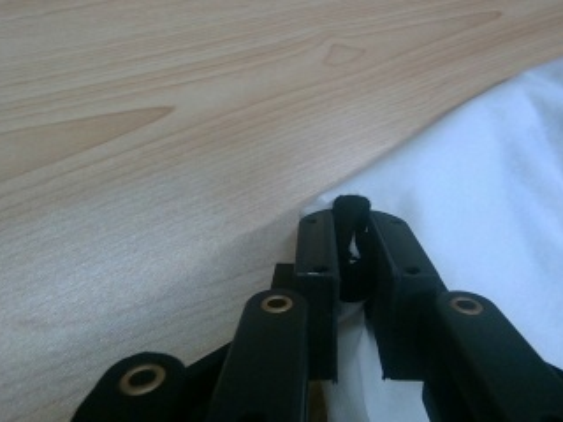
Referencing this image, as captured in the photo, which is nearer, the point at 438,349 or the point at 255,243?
the point at 438,349

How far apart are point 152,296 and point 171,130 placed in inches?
2.14

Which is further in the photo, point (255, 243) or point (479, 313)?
point (255, 243)

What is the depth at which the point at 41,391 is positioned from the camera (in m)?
0.092

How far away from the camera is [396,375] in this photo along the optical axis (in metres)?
0.073

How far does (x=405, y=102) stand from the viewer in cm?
15.1

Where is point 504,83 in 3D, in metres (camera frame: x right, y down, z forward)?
(0.090, -0.052, 0.147)

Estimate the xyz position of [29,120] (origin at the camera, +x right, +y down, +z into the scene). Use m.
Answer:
(-0.077, -0.028, 0.122)

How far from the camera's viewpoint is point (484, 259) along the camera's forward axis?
0.325ft

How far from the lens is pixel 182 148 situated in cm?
12.6

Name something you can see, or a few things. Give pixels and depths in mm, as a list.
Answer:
- black-trimmed cloth (349,215): 96 mm

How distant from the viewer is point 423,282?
0.224 ft

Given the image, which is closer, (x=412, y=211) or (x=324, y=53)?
(x=412, y=211)

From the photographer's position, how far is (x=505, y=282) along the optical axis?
9.7 centimetres

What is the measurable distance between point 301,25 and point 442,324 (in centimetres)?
14.1

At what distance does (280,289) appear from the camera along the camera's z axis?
2.82 inches

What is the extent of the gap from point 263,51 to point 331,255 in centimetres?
10.3

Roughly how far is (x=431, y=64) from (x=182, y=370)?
16.0 centimetres
